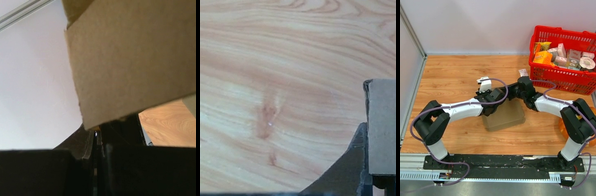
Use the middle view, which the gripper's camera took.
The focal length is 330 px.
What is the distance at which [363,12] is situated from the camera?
0.246 metres

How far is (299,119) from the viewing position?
250mm

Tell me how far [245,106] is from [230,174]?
5.1cm

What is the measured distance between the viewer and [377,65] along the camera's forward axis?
23.4 centimetres

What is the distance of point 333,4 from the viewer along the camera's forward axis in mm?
256

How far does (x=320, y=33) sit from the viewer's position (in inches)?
10.09

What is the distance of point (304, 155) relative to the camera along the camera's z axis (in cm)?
24.4

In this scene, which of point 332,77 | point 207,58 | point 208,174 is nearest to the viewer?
point 332,77

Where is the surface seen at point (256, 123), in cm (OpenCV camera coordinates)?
(-2.9, 1.9, 26.3)

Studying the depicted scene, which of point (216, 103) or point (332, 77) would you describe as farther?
point (216, 103)

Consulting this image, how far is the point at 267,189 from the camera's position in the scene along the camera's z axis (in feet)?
0.817

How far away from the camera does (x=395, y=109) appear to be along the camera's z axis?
0.085m

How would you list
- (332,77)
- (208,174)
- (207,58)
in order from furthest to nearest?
(207,58) → (208,174) → (332,77)

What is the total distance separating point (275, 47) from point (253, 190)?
10.8cm

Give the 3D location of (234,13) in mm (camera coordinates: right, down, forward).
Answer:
(-50, -70, 290)

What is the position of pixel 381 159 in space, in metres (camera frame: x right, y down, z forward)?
(0.022, 0.016, 0.083)

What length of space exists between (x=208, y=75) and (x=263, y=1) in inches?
2.92

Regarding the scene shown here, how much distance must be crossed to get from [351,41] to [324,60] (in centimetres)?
2.5

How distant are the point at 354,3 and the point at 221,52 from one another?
11.5cm

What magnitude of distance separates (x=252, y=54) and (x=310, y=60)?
0.161 ft

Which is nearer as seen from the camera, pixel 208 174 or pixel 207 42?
pixel 208 174

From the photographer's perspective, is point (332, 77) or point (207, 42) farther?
point (207, 42)

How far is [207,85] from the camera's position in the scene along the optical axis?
0.940 feet
